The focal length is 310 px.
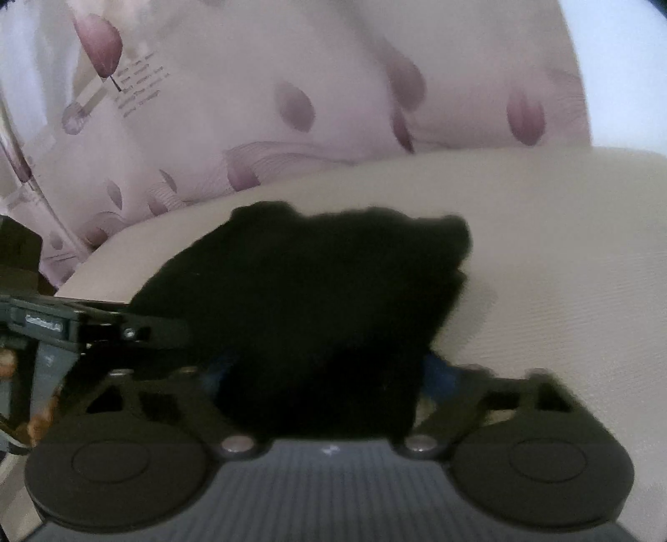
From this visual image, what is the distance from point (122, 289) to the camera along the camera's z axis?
1.275 ft

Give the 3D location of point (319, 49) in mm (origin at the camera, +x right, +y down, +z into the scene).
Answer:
(-11, -284, 311)

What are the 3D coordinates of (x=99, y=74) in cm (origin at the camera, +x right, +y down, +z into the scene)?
(-36.5, -32.6, 31.4)

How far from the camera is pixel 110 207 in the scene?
64.6 cm

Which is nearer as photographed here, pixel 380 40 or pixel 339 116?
pixel 380 40

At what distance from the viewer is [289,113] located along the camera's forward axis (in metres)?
0.388

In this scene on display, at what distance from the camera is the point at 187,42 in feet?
1.061

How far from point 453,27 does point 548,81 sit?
13.2 cm

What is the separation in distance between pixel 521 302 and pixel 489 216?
0.323 feet

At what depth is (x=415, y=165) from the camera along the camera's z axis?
0.344m

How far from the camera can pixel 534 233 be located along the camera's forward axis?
0.205 metres

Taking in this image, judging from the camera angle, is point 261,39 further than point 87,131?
No

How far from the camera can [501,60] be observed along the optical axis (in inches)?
9.47

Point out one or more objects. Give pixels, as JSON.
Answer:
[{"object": "garment", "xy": [317, 300]}]

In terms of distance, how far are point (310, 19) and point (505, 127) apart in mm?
271

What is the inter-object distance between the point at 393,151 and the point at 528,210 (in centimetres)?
21.1

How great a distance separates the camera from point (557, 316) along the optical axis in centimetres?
15.2

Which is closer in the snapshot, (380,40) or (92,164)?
(380,40)
